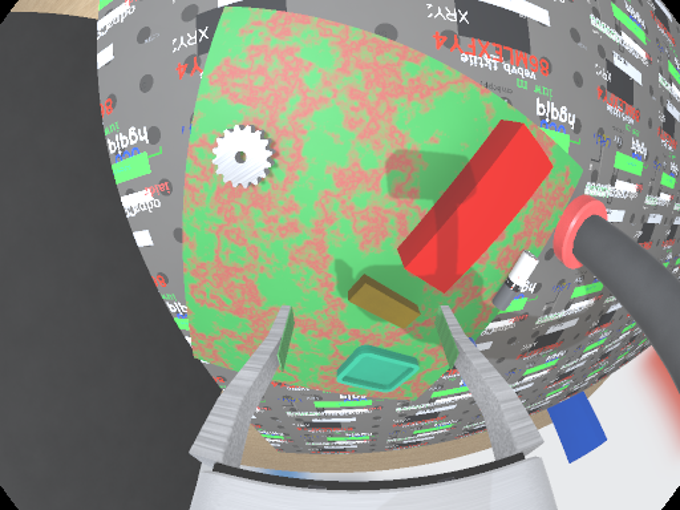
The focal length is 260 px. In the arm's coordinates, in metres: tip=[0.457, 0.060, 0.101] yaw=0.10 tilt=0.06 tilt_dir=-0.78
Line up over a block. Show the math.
Block: pixel (383, 302)
Going straight down, the gripper lands at: (356, 235)
Offset right in the picture ≈ 0.026 m
Offset up in the picture ≈ -0.063 m
Picture right, in the arm's axes = (cos(yaw), sin(yaw)) = (cos(0.10), sin(0.10)) = (0.995, 0.100)
Picture up, in the arm's axes = (-sin(yaw), cos(yaw)) = (-0.100, 0.995)
Move = offset right × picture right + offset up × picture up = 0.026 × (0.995, 0.100) + (-0.063) × (-0.100, 0.995) = (0.032, -0.060) m
Target = tip + move = (0.457, 0.060) + (0.032, -0.060) = (0.489, 0.000) m
Length of the move = √(0.032² + (-0.060)²) = 0.068 m
Lined up already (within 0.02 m)? 0.068 ≥ 0.02, so no
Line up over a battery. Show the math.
Battery: pixel (515, 280)
Going straight down, the gripper lands at: (356, 235)
Offset right in the picture ≈ 0.173 m
Offset up in the picture ≈ -0.043 m
Picture right, in the arm's axes = (cos(yaw), sin(yaw)) = (cos(0.10), sin(0.10)) = (0.995, 0.100)
Picture up, in the arm's axes = (-sin(yaw), cos(yaw)) = (-0.100, 0.995)
Move = offset right × picture right + offset up × picture up = 0.173 × (0.995, 0.100) + (-0.043) × (-0.100, 0.995) = (0.176, -0.025) m
Target = tip + move = (0.457, 0.060) + (0.176, -0.025) = (0.633, 0.035) m
Length of the move = √(0.176² + (-0.025)²) = 0.178 m
Lined up already (within 0.02 m)? 0.178 ≥ 0.02, so no
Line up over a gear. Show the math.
Gear: pixel (234, 160)
Going straight down, the gripper lands at: (356, 235)
Offset right in the picture ≈ -0.092 m
Offset up in the picture ≈ 0.072 m
Picture right, in the arm's axes = (cos(yaw), sin(yaw)) = (cos(0.10), sin(0.10)) = (0.995, 0.100)
Picture up, in the arm's axes = (-sin(yaw), cos(yaw)) = (-0.100, 0.995)
Move = offset right × picture right + offset up × picture up = -0.092 × (0.995, 0.100) + 0.072 × (-0.100, 0.995) = (-0.099, 0.062) m
Target = tip + move = (0.457, 0.060) + (-0.099, 0.062) = (0.358, 0.122) m
Length of the move = √((-0.099)² + 0.062²) = 0.117 m
Lined up already (within 0.02 m)? 0.117 ≥ 0.02, so no
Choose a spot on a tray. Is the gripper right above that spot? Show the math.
Tray: pixel (376, 369)
Going straight down, the gripper lands at: (356, 235)
Offset right in the picture ≈ 0.033 m
Offset up in the picture ≈ -0.199 m
Picture right, in the arm's axes = (cos(yaw), sin(yaw)) = (cos(0.10), sin(0.10)) = (0.995, 0.100)
Picture up, in the arm's axes = (-sin(yaw), cos(yaw)) = (-0.100, 0.995)
Move = offset right × picture right + offset up × picture up = 0.033 × (0.995, 0.100) + (-0.199) × (-0.100, 0.995) = (0.053, -0.195) m
Target = tip + move = (0.457, 0.060) + (0.053, -0.195) = (0.510, -0.135) m
Length of the move = √(0.053² + (-0.195)²) = 0.202 m
Lined up (within 0.02 m)? 0.202 ≥ 0.02, so no
